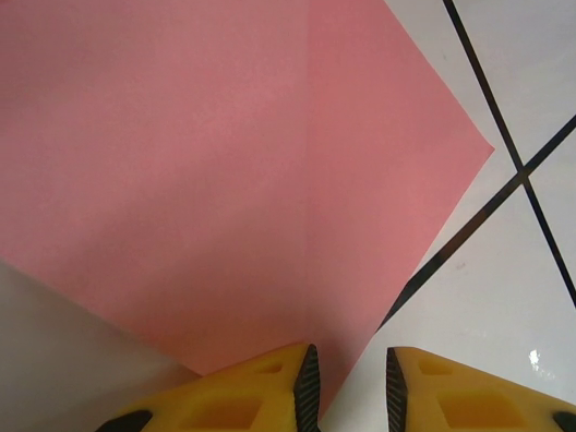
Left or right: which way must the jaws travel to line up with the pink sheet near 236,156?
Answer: Left
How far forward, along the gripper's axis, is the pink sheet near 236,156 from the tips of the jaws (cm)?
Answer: 1.6 centimetres
